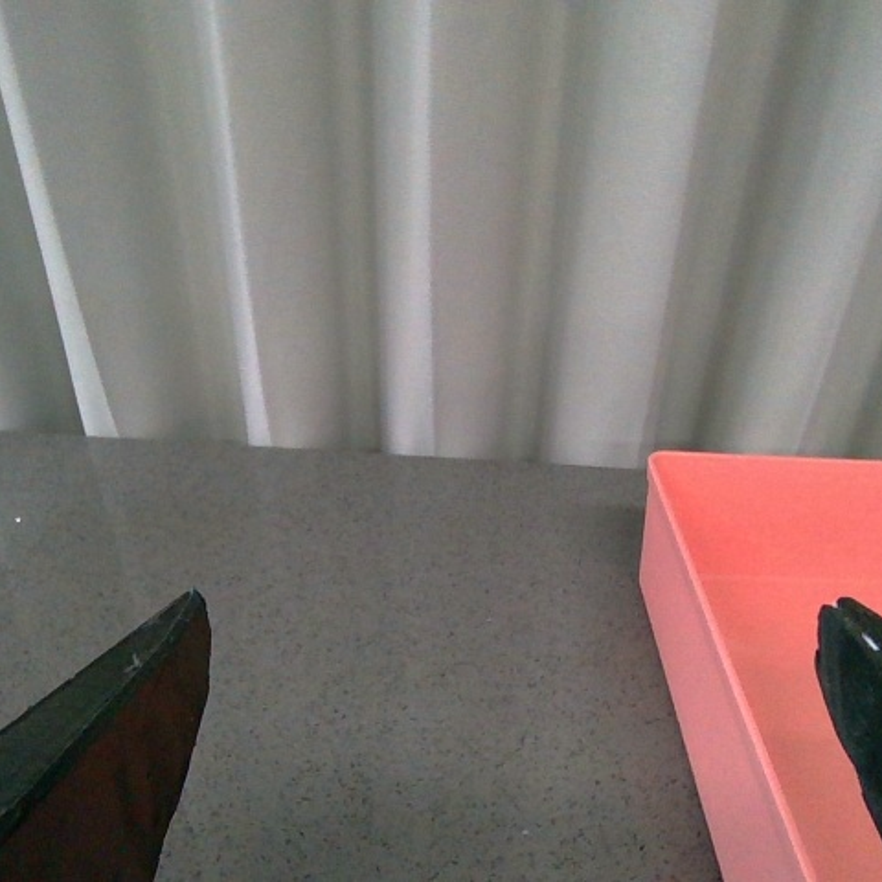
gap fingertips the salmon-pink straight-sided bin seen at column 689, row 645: 0.34 m.
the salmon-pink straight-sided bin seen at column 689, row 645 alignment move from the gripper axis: 0.13 m right, then 0.23 m down.
